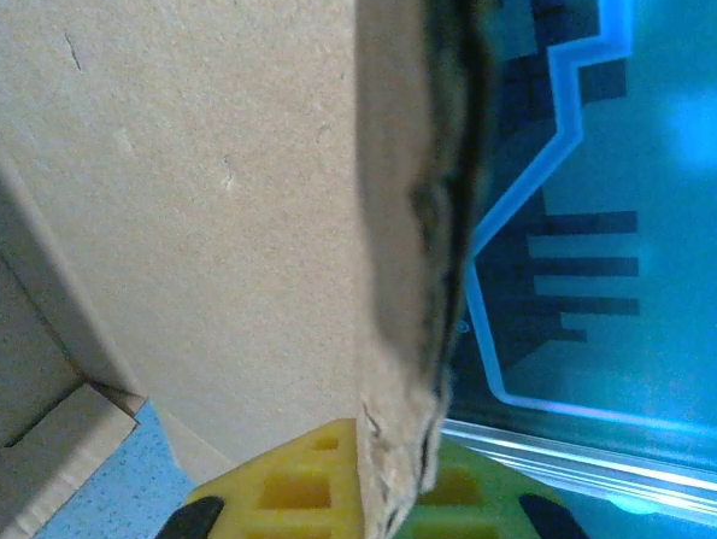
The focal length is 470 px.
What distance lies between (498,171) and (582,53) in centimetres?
10.5

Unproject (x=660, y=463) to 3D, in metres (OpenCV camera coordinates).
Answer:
(0.318, 0.204, 0.489)

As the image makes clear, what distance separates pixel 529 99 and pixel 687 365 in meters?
0.278

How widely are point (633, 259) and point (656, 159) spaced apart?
0.285ft

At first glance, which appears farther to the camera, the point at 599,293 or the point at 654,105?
the point at 599,293

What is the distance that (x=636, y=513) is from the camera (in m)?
0.491

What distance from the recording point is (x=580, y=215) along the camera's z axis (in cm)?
37.4

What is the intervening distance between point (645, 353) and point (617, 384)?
51 mm

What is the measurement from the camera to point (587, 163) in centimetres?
34.7

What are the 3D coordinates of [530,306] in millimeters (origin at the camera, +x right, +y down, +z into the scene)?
(166, 36, 453)

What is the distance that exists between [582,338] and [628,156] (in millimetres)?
188

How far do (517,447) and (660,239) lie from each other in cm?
32.0

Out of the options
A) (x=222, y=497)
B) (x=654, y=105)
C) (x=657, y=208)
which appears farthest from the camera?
(x=657, y=208)

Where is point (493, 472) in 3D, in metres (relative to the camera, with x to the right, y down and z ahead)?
(0.020, 0.030, 0.070)

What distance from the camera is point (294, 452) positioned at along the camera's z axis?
7.6 cm

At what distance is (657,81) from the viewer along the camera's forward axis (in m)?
0.297

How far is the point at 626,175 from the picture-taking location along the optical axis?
340mm

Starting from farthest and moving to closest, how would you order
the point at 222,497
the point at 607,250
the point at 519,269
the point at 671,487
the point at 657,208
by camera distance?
the point at 671,487 > the point at 519,269 > the point at 607,250 > the point at 657,208 > the point at 222,497

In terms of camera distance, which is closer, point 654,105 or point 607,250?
point 654,105

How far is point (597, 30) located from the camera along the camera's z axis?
11.61 inches

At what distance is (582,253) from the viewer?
394 mm

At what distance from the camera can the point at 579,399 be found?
0.498 meters

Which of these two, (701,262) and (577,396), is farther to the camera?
(577,396)
